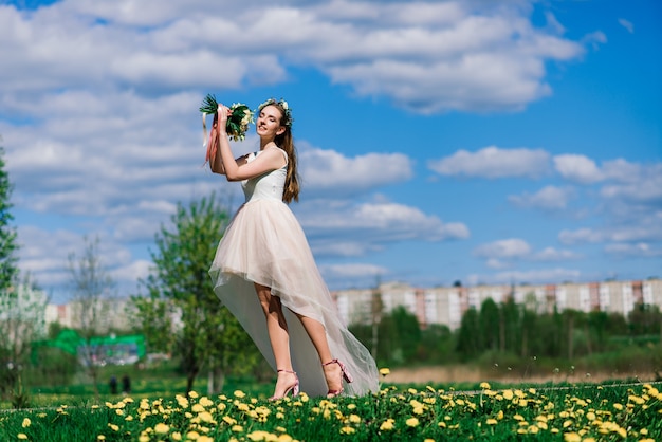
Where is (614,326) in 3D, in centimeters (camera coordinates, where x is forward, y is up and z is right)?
(3316, -415, 1120)

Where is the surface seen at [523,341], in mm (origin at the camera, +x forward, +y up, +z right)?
(38250, -5463, 8784)

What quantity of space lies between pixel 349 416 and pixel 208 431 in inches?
34.3

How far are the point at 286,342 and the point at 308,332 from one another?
0.22m

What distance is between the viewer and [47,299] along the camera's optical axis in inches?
1014

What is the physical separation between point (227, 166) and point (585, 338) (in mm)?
30281

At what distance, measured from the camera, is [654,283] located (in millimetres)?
68312

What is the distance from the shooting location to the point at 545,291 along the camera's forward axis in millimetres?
79812

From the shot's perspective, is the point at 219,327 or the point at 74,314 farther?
the point at 74,314

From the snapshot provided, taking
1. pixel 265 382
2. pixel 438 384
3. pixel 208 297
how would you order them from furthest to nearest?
pixel 265 382 > pixel 208 297 > pixel 438 384

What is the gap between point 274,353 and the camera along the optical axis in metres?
7.37

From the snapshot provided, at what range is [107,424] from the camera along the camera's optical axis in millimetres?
5301

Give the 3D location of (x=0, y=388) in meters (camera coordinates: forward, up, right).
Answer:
(15.68, -3.13, -6.17)

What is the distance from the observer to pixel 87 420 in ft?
18.2

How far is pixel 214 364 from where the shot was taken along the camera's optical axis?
2738cm

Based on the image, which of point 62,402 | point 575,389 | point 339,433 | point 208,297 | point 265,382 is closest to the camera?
point 339,433

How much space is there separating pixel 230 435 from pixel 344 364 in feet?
9.24

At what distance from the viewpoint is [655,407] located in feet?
19.6

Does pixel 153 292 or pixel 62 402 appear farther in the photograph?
pixel 153 292

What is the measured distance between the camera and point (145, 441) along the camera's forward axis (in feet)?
14.5

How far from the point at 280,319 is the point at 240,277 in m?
0.56

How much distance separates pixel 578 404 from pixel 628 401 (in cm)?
37
